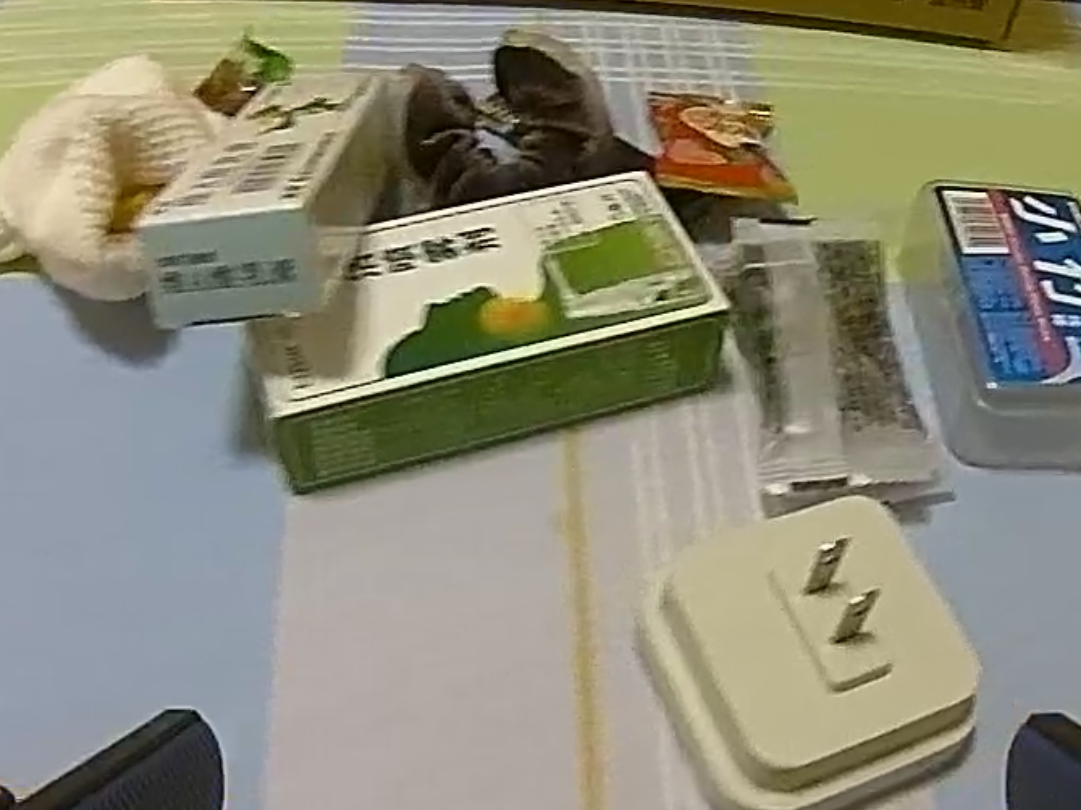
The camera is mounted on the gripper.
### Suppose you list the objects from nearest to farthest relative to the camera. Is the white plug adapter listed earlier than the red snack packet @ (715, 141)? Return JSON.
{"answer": "yes"}

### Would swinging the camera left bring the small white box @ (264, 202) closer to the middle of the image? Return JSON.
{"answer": "yes"}

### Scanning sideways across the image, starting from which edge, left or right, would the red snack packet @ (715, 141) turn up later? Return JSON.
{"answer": "left"}

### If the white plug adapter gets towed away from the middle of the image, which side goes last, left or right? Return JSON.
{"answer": "left"}

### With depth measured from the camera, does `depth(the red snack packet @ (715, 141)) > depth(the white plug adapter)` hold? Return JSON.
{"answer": "yes"}

